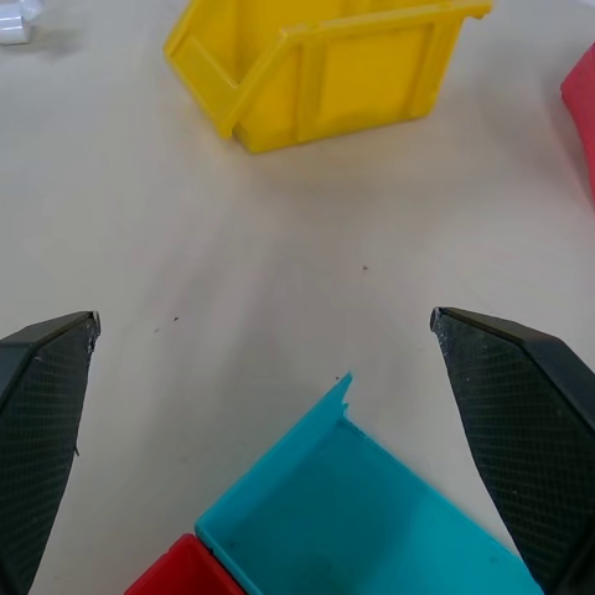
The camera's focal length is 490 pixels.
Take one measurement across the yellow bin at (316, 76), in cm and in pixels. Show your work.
Actual size ≈ 16.9 cm
Opposite edges: (180, 76), (441, 76)
Apparent size = 441 − 180 = 261 px
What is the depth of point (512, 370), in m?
0.075
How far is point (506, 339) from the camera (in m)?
0.078
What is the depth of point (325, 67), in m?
0.268
